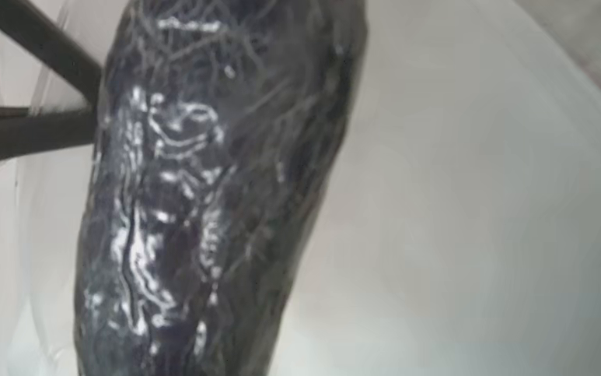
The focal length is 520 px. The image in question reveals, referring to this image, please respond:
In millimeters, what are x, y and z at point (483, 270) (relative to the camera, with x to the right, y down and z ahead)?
(67, 30, 236)

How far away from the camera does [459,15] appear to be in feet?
0.89

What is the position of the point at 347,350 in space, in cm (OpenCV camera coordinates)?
(1.6, 6.5, 24.4)

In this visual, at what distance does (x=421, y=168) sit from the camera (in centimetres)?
25.7

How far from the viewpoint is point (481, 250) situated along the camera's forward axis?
0.784 feet

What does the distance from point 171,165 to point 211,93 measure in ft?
0.04

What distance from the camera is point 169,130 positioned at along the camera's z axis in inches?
2.69

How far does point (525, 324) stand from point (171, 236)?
0.617 ft

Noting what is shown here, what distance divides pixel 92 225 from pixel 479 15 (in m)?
0.24

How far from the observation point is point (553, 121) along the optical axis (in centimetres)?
24.5

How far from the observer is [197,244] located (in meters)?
0.07

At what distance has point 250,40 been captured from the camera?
6.6 centimetres

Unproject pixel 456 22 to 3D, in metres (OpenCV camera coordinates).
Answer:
(0.068, -0.073, 0.272)

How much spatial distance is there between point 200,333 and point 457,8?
23.9cm

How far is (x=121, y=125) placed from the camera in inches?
2.76

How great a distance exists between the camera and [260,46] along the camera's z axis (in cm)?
6.6

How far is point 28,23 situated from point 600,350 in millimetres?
217
